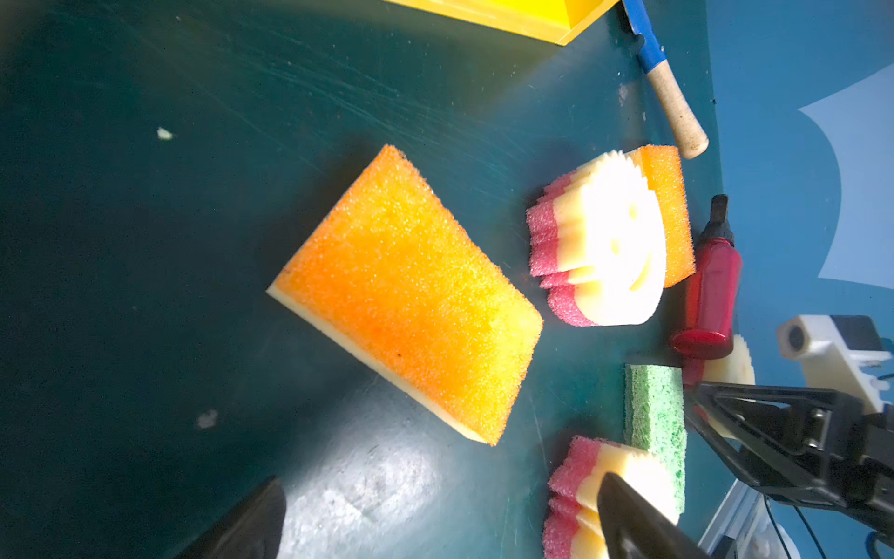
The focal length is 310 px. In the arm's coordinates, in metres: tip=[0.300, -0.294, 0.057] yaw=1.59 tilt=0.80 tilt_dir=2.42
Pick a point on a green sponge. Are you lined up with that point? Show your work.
Green sponge: at (653, 418)
Where the gripper would land if lowered vertically: (371, 449)
Offset right in the image ≈ 0.228 m
Offset up in the image ≈ -0.013 m, after correcting for the viewing angle (in raw pixels, the point is above the landing spot)
Image right, in the arm's axes = (cos(yaw), sin(yaw)) = (cos(1.59), sin(1.59)) = (-0.019, 1.000)
Image up, in the arm's axes = (-sin(yaw), cos(yaw)) = (-1.000, -0.019)
Move = offset right × image right + offset up × image up = 0.228 × (-0.019, 1.000) + (-0.013) × (-1.000, -0.019) = (0.009, 0.228) m
Goal = tip + move = (0.300, -0.294) + (0.009, 0.228) = (0.309, -0.066) m
Length of the move = √(0.009² + 0.228²) = 0.228 m
Lined up (within 0.02 m)? 0.228 ≥ 0.02, so no
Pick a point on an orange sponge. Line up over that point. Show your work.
Orange sponge: at (389, 278)
Where the gripper would land if lowered vertically: (371, 449)
Offset right in the image ≈ -0.004 m
Offset up in the image ≈ 0.064 m
Image right, in the arm's axes = (cos(yaw), sin(yaw)) = (cos(1.59), sin(1.59)) = (-0.019, 1.000)
Image up, in the arm's axes = (-sin(yaw), cos(yaw)) = (-1.000, -0.019)
Move = offset right × image right + offset up × image up = -0.004 × (-0.019, 1.000) + 0.064 × (-1.000, -0.019) = (-0.064, -0.005) m
Goal = tip + move = (0.300, -0.294) + (-0.064, -0.005) = (0.236, -0.299) m
Length of the move = √((-0.064)² + (-0.005)²) = 0.064 m
Already lined up (within 0.02 m)? 0.064 ≥ 0.02, so no
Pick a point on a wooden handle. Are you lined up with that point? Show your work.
Wooden handle: at (690, 136)
Where the gripper would land if lowered vertically: (371, 449)
Offset right in the image ≈ 0.305 m
Offset up in the image ≈ 0.225 m
Image right, in the arm's axes = (cos(yaw), sin(yaw)) = (cos(1.59), sin(1.59)) = (-0.019, 1.000)
Image up, in the arm's axes = (-sin(yaw), cos(yaw)) = (-1.000, -0.019)
Move = offset right × image right + offset up × image up = 0.305 × (-0.019, 1.000) + 0.225 × (-1.000, -0.019) = (-0.231, 0.301) m
Goal = tip + move = (0.300, -0.294) + (-0.231, 0.301) = (0.069, 0.007) m
Length of the move = √((-0.231)² + 0.301²) = 0.379 m
Lined up (within 0.02 m)? 0.379 ≥ 0.02, so no
